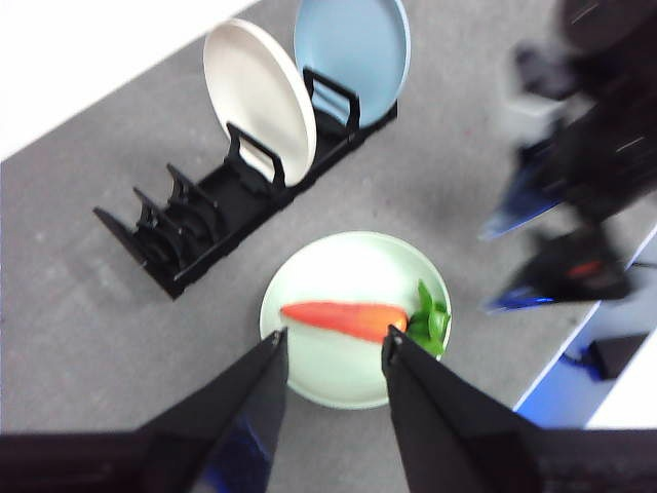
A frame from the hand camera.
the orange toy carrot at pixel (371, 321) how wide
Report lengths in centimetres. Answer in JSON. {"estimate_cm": 3.4}
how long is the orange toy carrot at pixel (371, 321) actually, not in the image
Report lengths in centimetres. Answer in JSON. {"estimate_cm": 12.5}
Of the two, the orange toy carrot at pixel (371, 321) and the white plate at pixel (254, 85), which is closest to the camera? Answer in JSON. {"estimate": "orange toy carrot"}
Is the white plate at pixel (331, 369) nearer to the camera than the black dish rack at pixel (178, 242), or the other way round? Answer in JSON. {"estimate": "white plate"}
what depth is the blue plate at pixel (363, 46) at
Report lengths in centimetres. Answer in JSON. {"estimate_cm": 61.5}
